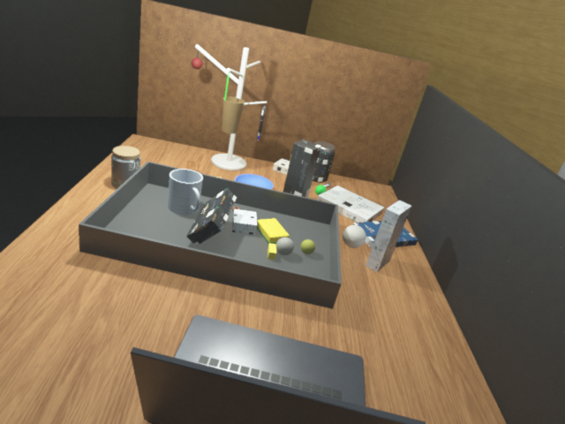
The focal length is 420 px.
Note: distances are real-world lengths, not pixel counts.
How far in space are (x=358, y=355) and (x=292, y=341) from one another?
13.6 centimetres

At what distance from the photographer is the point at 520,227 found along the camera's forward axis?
2.783 ft

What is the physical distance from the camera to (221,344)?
2.593 feet

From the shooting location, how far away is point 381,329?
0.935 metres

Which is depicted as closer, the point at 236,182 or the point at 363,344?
the point at 363,344

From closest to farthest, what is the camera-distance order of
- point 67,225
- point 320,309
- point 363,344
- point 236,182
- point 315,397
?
point 315,397 → point 363,344 → point 320,309 → point 67,225 → point 236,182

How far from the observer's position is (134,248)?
3.082 feet

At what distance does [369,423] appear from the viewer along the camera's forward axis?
496mm

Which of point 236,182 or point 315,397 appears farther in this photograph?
point 236,182

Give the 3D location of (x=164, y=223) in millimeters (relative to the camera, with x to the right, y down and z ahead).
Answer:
(-320, 30, 1129)

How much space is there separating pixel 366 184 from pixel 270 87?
541mm

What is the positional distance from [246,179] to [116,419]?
3.040 ft

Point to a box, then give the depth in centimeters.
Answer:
(301, 168), 129.3 centimeters

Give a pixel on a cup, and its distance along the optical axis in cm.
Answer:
(231,114), 135.4 cm

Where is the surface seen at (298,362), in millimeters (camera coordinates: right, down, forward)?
(31, 286, 789)

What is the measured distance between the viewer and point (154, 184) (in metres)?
1.303

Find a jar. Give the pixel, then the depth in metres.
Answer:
(324, 162), 1.546 metres

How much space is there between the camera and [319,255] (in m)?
1.142

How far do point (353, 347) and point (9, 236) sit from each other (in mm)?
2187

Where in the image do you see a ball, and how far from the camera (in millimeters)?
(354, 236), 1179 millimeters

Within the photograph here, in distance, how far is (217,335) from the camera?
0.808 metres
